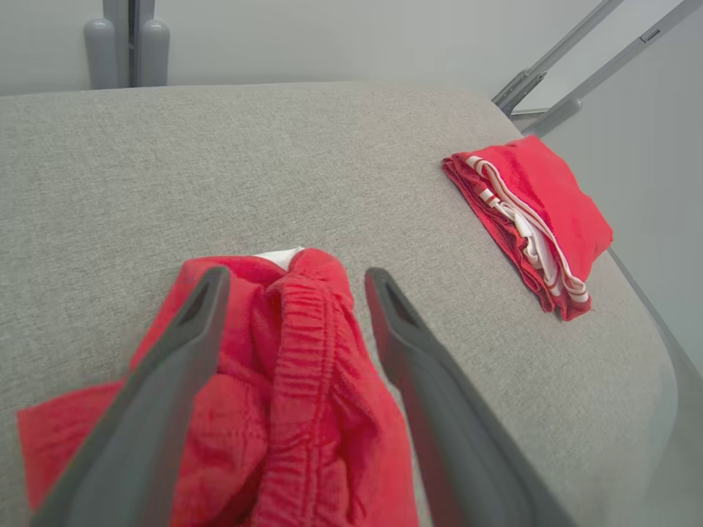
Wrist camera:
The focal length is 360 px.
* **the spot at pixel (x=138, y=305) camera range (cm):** 18.3
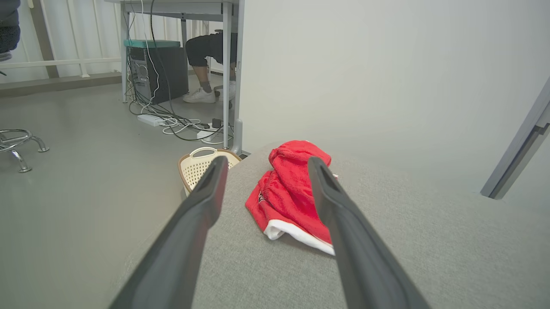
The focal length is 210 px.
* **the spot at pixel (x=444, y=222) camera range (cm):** 33.2
